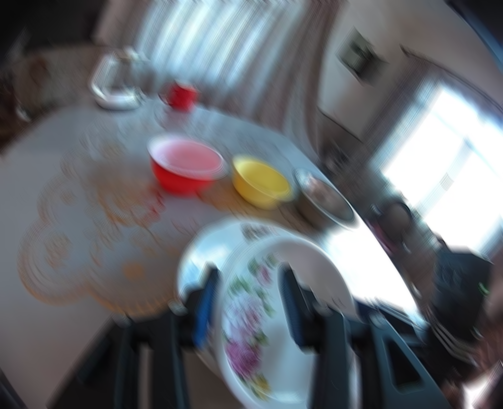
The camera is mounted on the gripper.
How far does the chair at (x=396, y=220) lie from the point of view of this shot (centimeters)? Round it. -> ~170 centimeters
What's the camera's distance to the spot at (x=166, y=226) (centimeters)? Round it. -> ~22 centimeters
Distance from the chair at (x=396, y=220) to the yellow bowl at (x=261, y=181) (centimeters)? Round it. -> ~208 centimeters
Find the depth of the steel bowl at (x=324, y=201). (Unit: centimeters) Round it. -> ~42 centimeters
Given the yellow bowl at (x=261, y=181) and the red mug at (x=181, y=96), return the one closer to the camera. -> The yellow bowl
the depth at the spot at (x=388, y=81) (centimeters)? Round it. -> ~157 centimeters
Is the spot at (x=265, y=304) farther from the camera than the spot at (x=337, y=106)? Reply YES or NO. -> NO
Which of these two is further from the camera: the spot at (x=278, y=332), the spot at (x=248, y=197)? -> The spot at (x=248, y=197)
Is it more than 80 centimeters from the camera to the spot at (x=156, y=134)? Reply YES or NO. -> NO
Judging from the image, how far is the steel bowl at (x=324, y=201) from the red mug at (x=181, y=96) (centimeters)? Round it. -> ~55 centimeters
